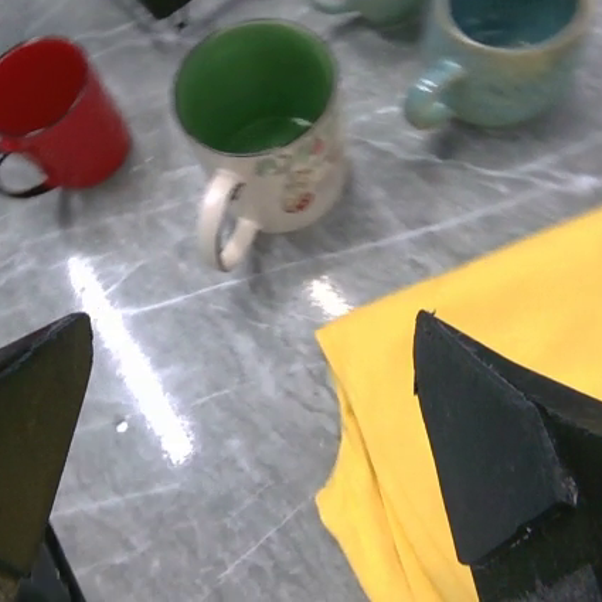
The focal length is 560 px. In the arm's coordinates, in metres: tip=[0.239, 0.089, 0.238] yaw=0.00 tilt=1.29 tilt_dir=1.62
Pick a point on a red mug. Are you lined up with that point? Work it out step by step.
Red mug: at (46, 102)
Where the gripper would land if lowered straight down: (324, 429)
Gap right in the picture ≈ -0.213 m
Gap up in the picture ≈ 0.252 m
Picture right, in the arm's axes = (cos(yaw), sin(yaw)) = (cos(0.00), sin(0.00)) = (1.000, 0.000)
Picture up, in the arm's axes = (-sin(yaw), cos(yaw)) = (0.000, 1.000)
Move = gap right * picture right + gap up * picture up = -0.213 * (1.000, 0.000) + 0.252 * (0.000, 1.000) = (-0.213, 0.252) m
New position = tip + move = (0.239, 0.089) + (-0.213, 0.252) = (0.026, 0.341) m
Distance to move = sqrt((-0.213)^2 + 0.252^2) = 0.330 m
Lined up (within 0.02 m)? 0.330 >= 0.02, so no
